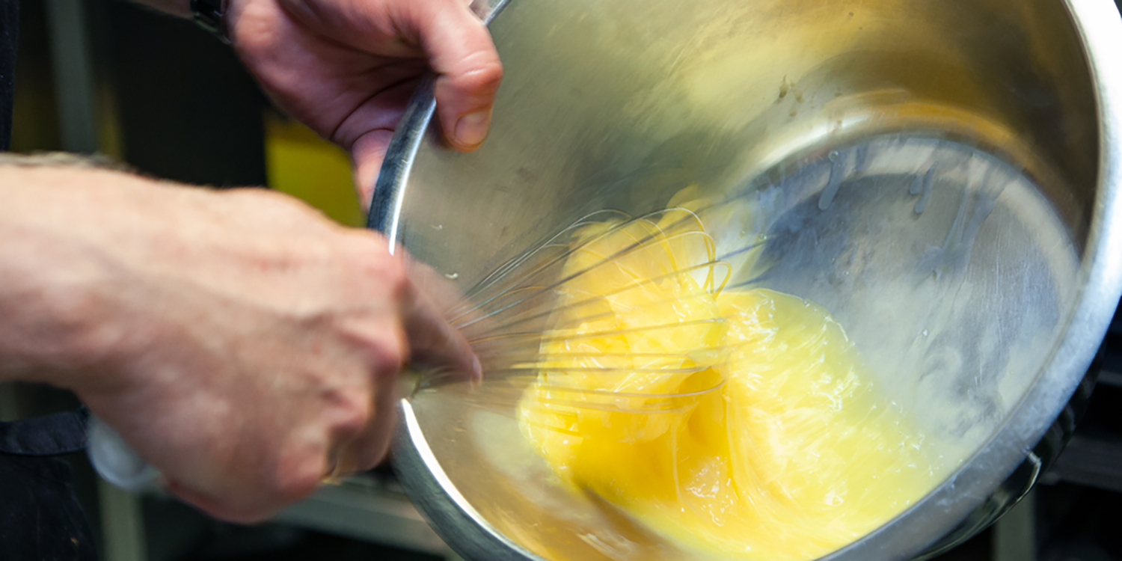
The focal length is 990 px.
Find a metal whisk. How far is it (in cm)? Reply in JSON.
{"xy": [585, 307], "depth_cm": 58.1}
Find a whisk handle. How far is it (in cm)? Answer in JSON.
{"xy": [117, 458], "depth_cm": 34.8}
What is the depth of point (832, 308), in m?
0.561
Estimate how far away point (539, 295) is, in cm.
56.3
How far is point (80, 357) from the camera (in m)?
0.314
